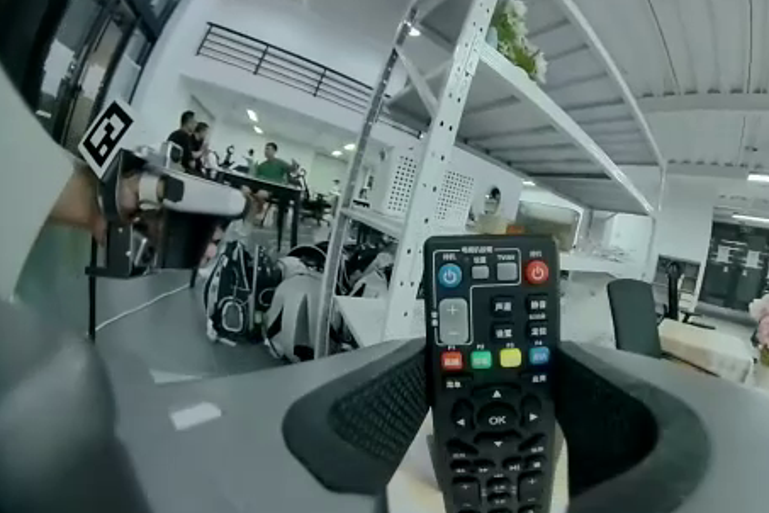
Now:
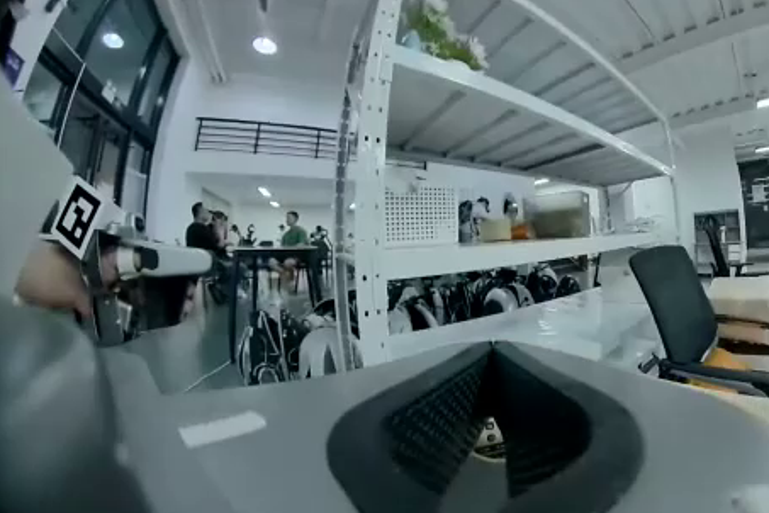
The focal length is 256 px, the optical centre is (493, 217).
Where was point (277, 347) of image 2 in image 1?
[248, 283]
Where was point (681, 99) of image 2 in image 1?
[681, 149]
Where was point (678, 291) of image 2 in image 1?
[638, 323]
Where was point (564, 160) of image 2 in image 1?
[568, 178]
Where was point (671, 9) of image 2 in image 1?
[703, 69]
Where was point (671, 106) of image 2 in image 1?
[670, 153]
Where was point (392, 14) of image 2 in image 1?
[488, 9]
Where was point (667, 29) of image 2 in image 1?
[692, 85]
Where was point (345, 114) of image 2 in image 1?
[385, 74]
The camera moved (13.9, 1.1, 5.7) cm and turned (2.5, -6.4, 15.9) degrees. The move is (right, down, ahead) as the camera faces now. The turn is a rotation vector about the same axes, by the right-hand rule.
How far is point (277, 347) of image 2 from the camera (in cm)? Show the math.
Same point in image 1: (248, 283)
Lens distortion: too large to triangulate
Depth by eye ≈ 92.4 cm
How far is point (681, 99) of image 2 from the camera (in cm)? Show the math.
Same point in image 1: (681, 149)
Lens distortion: too large to triangulate
Depth by eye ≈ 314.0 cm
